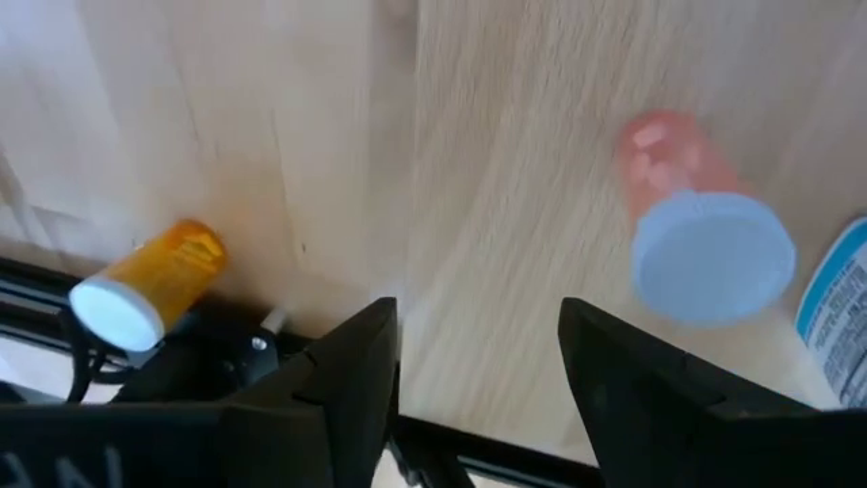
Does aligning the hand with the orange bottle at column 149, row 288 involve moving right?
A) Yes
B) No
B) No

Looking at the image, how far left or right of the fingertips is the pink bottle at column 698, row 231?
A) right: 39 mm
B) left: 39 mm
A) right: 39 mm

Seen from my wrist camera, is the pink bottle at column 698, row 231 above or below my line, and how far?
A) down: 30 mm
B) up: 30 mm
B) up: 30 mm

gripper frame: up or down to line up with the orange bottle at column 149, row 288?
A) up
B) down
B) down

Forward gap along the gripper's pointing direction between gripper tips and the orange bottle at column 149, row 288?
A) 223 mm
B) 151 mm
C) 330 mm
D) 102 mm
D) 102 mm

